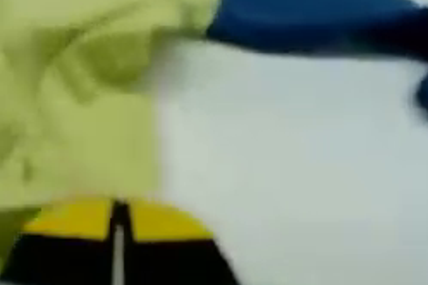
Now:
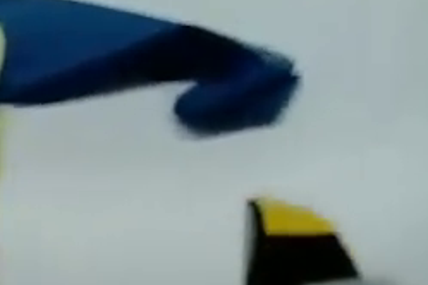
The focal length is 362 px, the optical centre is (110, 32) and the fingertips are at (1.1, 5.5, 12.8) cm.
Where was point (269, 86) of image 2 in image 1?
out of view
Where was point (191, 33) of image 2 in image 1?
out of view
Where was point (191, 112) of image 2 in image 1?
out of view
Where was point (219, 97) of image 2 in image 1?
out of view
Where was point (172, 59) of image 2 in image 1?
[409, 36]
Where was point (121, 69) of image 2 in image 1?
[355, 34]
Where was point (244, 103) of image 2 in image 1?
out of view
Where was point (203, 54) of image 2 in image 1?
out of view
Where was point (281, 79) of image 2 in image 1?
out of view
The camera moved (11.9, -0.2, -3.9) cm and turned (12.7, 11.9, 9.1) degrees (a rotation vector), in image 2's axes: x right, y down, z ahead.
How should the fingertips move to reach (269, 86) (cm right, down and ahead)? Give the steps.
Same point in image 1: out of view, so can't triangulate
Estimated depth ≈ 20.9 cm
Right of the camera ≈ 10.0 cm
Down from the camera ≈ 3.4 cm
From the fingertips = (right, down, depth) - fingertips = (10.0, 3.4, 20.9) - (1.1, 5.5, 12.8) = (8.9, -2.1, 8.1) cm
Would closing now pinch that exact spot? no
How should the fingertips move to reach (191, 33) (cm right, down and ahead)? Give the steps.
Same point in image 1: out of view, so can't triangulate
Estimated depth ≈ 23.5 cm
Right of the camera = (x - centre x) · depth / focal length = (191 - 110) · 23.5 / 362 = 5.3 cm
Down from the camera = (y - centre y) · depth / focal length = (33 - 32) · 23.5 / 362 = 0.1 cm
From the fingertips = (right, down, depth) - fingertips = (5.3, 0.1, 23.5) - (1.1, 5.5, 12.8) = (4.2, -5.4, 10.7) cm
Would closing now pinch that exact spot? no
